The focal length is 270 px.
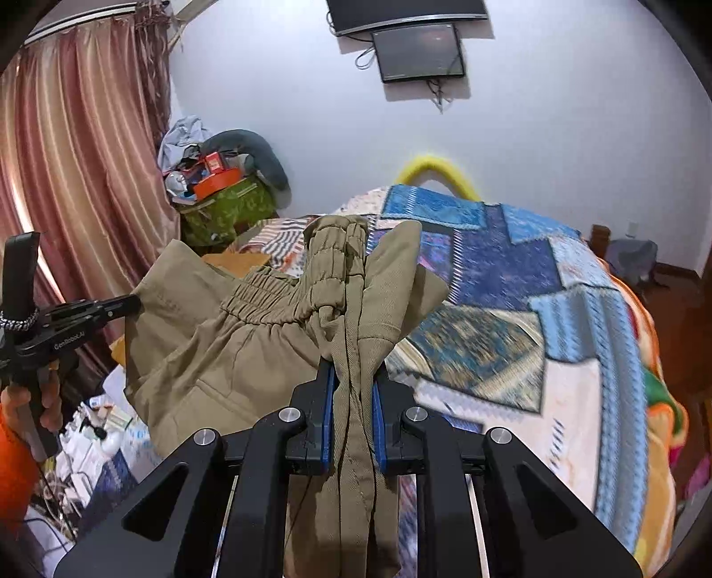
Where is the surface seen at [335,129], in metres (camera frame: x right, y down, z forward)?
(-0.069, -0.907, 1.313)

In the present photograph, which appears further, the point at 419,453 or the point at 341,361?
the point at 341,361

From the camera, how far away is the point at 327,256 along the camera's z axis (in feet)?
0.50

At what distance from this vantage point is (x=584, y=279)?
1.099ft

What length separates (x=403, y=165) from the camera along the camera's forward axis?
4.331 ft

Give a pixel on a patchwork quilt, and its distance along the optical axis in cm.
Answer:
[512,285], 42.4 cm

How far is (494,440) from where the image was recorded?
0.06m

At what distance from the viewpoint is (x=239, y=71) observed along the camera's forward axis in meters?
1.20

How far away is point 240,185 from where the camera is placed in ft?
4.71

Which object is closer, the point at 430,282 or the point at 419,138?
the point at 430,282

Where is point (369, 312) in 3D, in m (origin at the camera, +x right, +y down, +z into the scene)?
(0.010, 0.008, 0.125)

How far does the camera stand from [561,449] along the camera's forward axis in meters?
0.20

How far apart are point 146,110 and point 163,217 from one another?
0.86m

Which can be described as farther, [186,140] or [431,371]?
[186,140]

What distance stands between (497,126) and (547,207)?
502 millimetres

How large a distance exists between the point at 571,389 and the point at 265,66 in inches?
74.29

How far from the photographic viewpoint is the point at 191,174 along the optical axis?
58.12 inches

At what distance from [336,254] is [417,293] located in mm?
49
